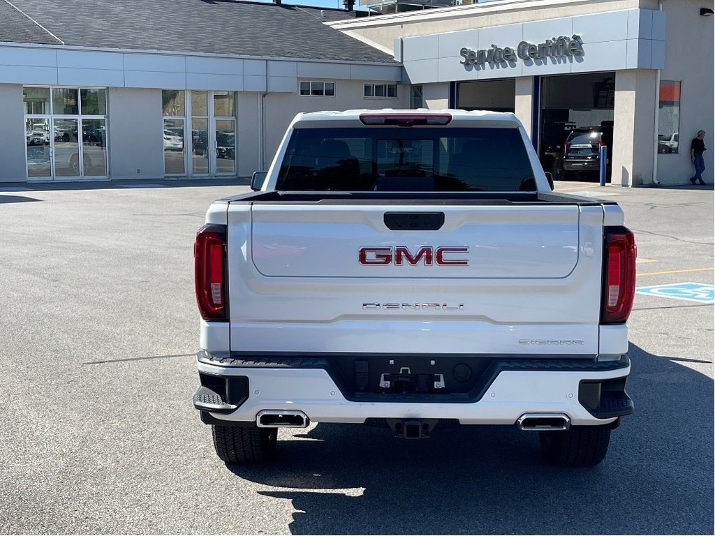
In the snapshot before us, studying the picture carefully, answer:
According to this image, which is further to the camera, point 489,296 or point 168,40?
point 168,40

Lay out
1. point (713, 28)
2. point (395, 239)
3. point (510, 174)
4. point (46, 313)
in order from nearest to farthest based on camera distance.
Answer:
point (395, 239) < point (510, 174) < point (46, 313) < point (713, 28)

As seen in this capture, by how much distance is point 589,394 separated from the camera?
4484 mm

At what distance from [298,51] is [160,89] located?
21.8ft

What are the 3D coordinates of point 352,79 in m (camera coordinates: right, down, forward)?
(-0.23, -8.10, 40.28)

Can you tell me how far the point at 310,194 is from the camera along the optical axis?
5730mm

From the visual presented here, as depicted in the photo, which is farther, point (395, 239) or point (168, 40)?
point (168, 40)

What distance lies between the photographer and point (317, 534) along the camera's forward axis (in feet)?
14.4

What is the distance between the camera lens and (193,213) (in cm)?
2217

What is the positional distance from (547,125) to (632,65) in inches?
307

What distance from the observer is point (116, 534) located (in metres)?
4.41

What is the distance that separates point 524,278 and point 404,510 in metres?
1.32

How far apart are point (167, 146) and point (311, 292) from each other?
1311 inches

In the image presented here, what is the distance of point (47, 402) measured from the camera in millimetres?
6676

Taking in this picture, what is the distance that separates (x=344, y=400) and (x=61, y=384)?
3487 millimetres

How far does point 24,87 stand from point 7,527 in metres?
31.3

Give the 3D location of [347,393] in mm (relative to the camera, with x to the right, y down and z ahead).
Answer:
(-49, 606, 4504)

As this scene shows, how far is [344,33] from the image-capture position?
1788 inches

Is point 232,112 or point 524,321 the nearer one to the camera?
point 524,321

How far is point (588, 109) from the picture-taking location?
40812mm

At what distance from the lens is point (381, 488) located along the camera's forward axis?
501 centimetres

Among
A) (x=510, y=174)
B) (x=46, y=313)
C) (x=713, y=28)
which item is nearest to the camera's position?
(x=510, y=174)

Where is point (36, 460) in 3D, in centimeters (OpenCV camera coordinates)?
(-187, 112, 546)
